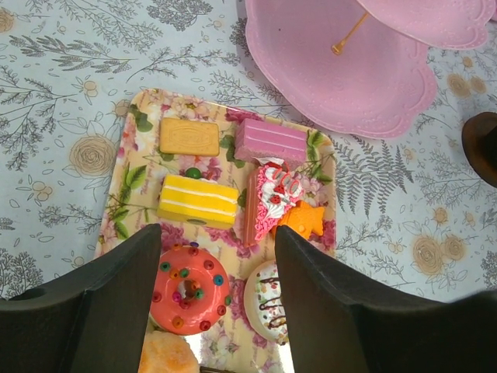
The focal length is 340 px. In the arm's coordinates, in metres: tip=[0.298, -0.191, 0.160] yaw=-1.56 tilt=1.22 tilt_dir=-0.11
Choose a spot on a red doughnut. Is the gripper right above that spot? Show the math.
Red doughnut: pixel (189, 289)
Spot straight below the gripper: (176, 261)
Gap right in the image ≈ 0.011 m
Gap up in the image ≈ -0.021 m
Image right, in the arm's axes = (cos(yaw), sin(yaw)) = (cos(-1.56), sin(-1.56)) = (0.011, -1.000)
Image up, in the arm's axes = (-sin(yaw), cos(yaw)) = (1.000, 0.011)
Move = gap right * image right + gap up * image up = 0.011 * (0.011, -1.000) + (-0.021) * (1.000, 0.011) = (-0.021, -0.011) m
Target = tip + move = (0.298, -0.191) + (-0.021, -0.011) = (0.277, -0.202) m
Distance to move = sqrt((-0.021)^2 + (-0.011)^2) = 0.024 m
Lined up (within 0.02 m)? 0.024 >= 0.02, so no
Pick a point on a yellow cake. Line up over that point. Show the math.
Yellow cake: pixel (198, 201)
Spot straight below the gripper: (176, 261)
Gap right in the image ≈ 0.017 m
Gap up in the image ≈ 0.049 m
Image right, in the arm's axes = (cos(yaw), sin(yaw)) = (cos(-1.56), sin(-1.56)) = (0.011, -1.000)
Image up, in the arm's axes = (-sin(yaw), cos(yaw)) = (1.000, 0.011)
Move = gap right * image right + gap up * image up = 0.017 * (0.011, -1.000) + 0.049 * (1.000, 0.011) = (0.049, -0.016) m
Target = tip + move = (0.298, -0.191) + (0.049, -0.016) = (0.347, -0.207) m
Distance to move = sqrt(0.049^2 + (-0.016)^2) = 0.052 m
Already lined up (within 0.02 m)? 0.052 >= 0.02, so no
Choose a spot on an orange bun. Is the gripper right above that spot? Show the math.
Orange bun: pixel (166, 353)
Spot straight below the gripper: (176, 261)
Gap right in the image ≈ -0.005 m
Gap up in the image ≈ -0.065 m
Image right, in the arm's axes = (cos(yaw), sin(yaw)) = (cos(-1.56), sin(-1.56)) = (0.011, -1.000)
Image up, in the arm's axes = (-sin(yaw), cos(yaw)) = (1.000, 0.011)
Move = gap right * image right + gap up * image up = -0.005 * (0.011, -1.000) + (-0.065) * (1.000, 0.011) = (-0.065, 0.004) m
Target = tip + move = (0.298, -0.191) + (-0.065, 0.004) = (0.233, -0.187) m
Distance to move = sqrt((-0.065)^2 + 0.004^2) = 0.065 m
Lined up (within 0.02 m)? 0.065 >= 0.02, so no
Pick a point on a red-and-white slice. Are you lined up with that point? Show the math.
Red-and-white slice: pixel (272, 199)
Spot straight below the gripper: (176, 261)
Gap right in the image ≈ 0.080 m
Gap up in the image ≈ 0.054 m
Image right, in the arm's axes = (cos(yaw), sin(yaw)) = (cos(-1.56), sin(-1.56)) = (0.011, -1.000)
Image up, in the arm's axes = (-sin(yaw), cos(yaw)) = (1.000, 0.011)
Move = gap right * image right + gap up * image up = 0.080 * (0.011, -1.000) + 0.054 * (1.000, 0.011) = (0.055, -0.079) m
Target = tip + move = (0.298, -0.191) + (0.055, -0.079) = (0.353, -0.270) m
Distance to move = sqrt(0.055^2 + (-0.079)^2) = 0.096 m
Lined up (within 0.02 m)? 0.096 >= 0.02, so no
